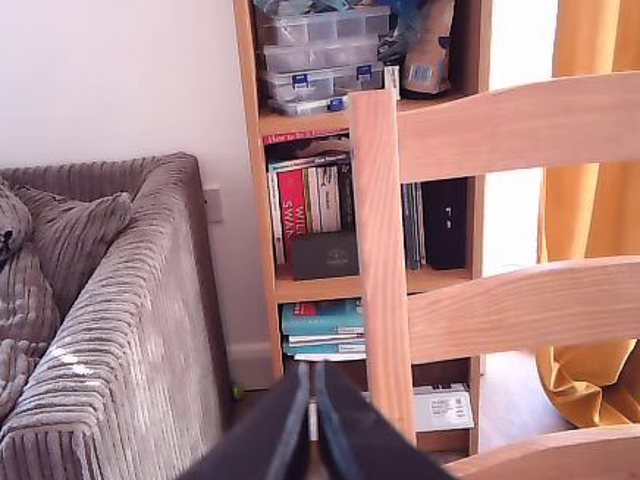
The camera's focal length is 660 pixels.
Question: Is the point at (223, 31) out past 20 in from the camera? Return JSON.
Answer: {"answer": true}

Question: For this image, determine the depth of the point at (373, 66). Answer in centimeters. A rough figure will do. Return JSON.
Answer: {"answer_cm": 105}

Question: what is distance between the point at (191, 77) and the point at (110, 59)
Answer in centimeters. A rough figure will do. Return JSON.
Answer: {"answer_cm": 15}

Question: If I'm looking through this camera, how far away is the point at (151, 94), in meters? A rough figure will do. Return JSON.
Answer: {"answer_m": 1.23}

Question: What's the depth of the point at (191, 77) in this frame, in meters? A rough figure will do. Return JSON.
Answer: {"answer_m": 1.22}

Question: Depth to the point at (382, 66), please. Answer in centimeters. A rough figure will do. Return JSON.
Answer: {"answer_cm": 105}

